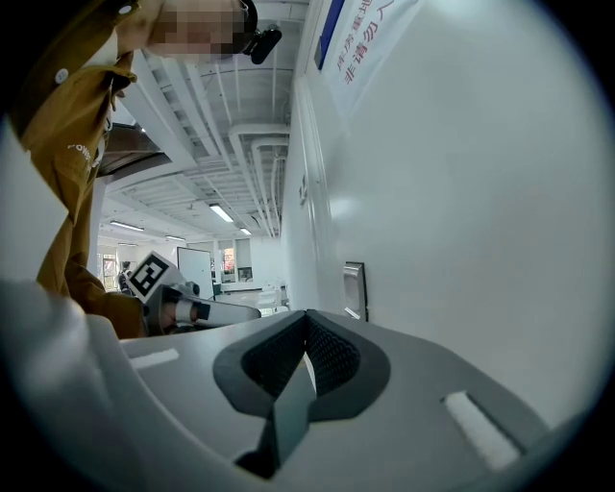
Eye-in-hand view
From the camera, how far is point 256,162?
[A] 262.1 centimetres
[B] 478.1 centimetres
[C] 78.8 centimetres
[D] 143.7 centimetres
D

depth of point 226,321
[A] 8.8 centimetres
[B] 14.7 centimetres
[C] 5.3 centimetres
B

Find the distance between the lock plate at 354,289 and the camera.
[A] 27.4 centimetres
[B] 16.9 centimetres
A

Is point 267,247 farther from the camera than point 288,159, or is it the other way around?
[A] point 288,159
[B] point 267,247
B

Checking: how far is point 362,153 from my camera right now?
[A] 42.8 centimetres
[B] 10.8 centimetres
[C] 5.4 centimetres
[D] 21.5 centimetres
D

